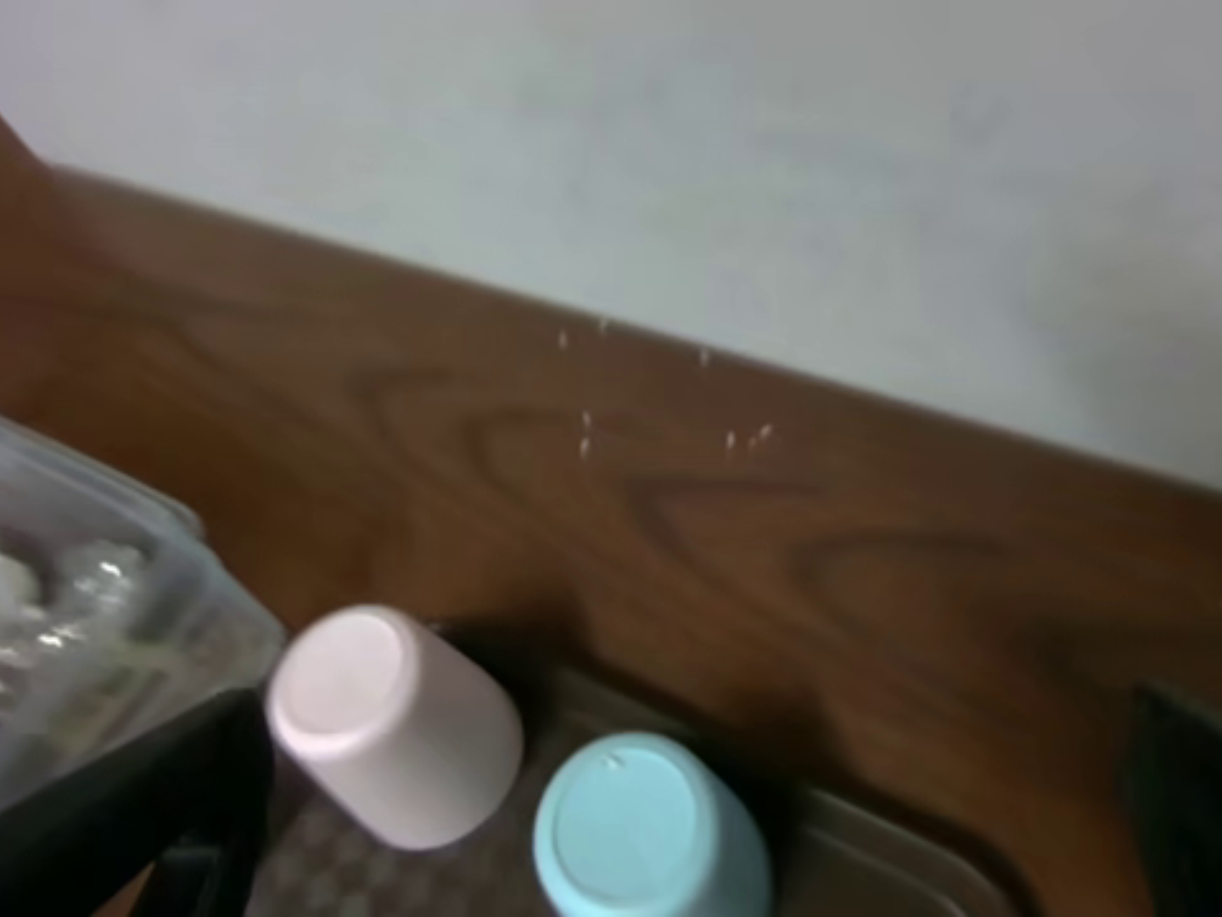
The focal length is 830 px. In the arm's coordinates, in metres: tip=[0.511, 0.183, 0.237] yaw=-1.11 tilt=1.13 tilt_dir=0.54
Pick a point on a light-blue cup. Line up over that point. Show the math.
Light-blue cup: pixel (650, 852)
Going straight down, the gripper lands: below the picture
Gap right in the picture ≈ -0.039 m
Gap up in the picture ≈ 0.029 m
Picture right, in the arm's axes = (cos(yaw), sin(yaw)) = (cos(-1.11), sin(-1.11)) = (0.445, -0.896)
Picture up, in the arm's axes = (-sin(yaw), cos(yaw)) = (0.896, 0.445)
Move = gap right * picture right + gap up * picture up = -0.039 * (0.445, -0.896) + 0.029 * (0.896, 0.445) = (0.009, 0.048) m
Target = tip + move = (0.511, 0.183) + (0.009, 0.048) = (0.520, 0.231) m
Length of the move = sqrt(0.009^2 + 0.048^2) = 0.049 m
Lined up to begin with (within 0.02 m)? 0.049 >= 0.02, so no
